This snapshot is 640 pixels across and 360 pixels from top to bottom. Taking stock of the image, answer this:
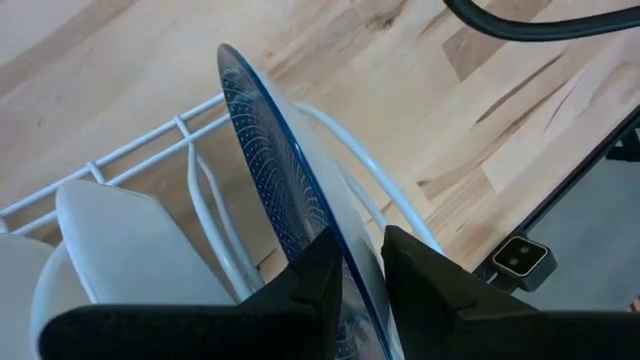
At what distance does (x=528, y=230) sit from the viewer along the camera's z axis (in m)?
0.39

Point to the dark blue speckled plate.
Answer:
(267, 164)

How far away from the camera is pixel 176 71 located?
0.25 meters

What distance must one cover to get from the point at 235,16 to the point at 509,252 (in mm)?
364

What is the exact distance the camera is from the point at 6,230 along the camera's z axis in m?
0.23

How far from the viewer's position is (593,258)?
49.31 inches

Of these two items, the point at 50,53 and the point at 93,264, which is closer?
the point at 93,264

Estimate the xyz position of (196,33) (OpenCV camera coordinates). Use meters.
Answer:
(-0.100, -0.118, 0.253)

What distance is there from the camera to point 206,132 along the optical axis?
266mm

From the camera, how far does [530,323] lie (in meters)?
0.04

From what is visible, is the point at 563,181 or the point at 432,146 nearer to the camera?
the point at 432,146

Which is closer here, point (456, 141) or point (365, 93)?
point (365, 93)

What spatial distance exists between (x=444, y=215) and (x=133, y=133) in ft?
1.00

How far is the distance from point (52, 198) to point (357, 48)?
27.5 centimetres

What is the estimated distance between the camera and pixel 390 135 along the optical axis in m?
0.32

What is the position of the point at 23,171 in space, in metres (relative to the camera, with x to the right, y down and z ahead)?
(-0.218, -0.009, 0.233)

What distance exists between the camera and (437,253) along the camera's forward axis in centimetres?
8.1

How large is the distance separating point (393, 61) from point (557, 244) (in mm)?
1200
